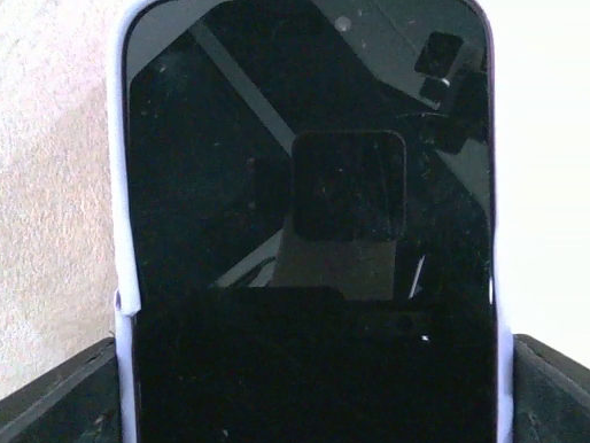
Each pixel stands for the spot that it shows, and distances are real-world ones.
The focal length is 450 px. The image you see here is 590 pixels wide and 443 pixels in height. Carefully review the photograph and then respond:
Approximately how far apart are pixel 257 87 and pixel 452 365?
2.47 inches

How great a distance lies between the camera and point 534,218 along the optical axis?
93mm

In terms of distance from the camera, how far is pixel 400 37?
8.0 centimetres

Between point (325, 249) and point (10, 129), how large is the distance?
73 millimetres

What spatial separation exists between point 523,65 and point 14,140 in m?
0.110

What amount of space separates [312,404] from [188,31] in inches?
2.90

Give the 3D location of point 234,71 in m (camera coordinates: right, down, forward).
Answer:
(-0.011, -0.028, 0.082)

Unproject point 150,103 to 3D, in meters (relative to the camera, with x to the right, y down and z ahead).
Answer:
(-0.027, -0.022, 0.083)

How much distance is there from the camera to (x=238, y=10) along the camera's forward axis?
8.1 cm

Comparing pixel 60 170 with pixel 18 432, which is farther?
pixel 60 170

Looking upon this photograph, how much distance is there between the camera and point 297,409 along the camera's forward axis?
86 mm

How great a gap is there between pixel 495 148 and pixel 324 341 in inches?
1.87

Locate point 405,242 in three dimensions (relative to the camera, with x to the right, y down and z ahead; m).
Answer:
(0.020, 0.004, 0.082)

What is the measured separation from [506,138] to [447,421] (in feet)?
0.188

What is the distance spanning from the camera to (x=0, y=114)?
3.83 inches

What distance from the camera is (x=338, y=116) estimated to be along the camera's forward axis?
0.081 m

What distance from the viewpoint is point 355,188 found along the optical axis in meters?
0.082

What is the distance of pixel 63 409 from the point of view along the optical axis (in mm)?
76

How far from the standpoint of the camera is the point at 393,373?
84 millimetres
